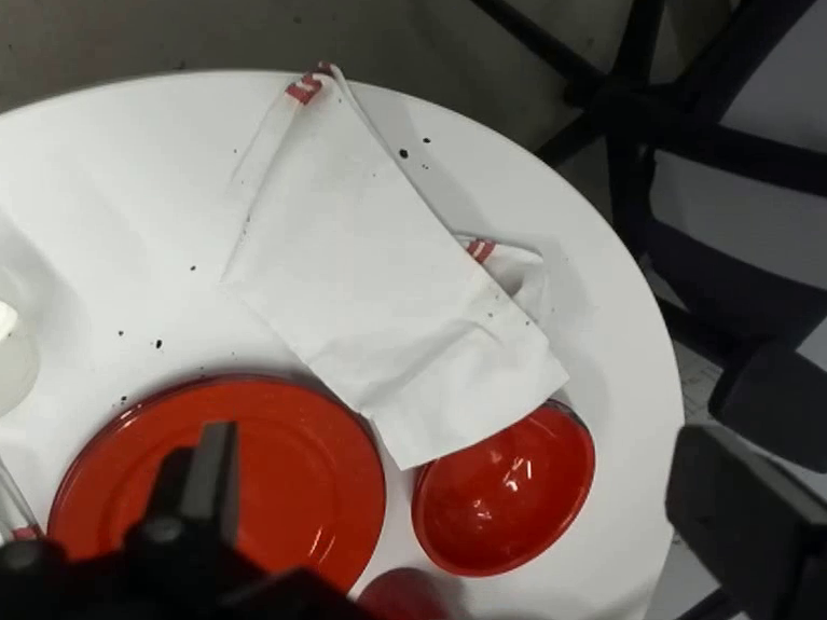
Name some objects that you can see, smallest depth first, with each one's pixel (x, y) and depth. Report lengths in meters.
1. white cloth towel: [336, 250]; 0.529 m
2. red plate: [313, 482]; 0.600 m
3. red bowl: [490, 507]; 0.654 m

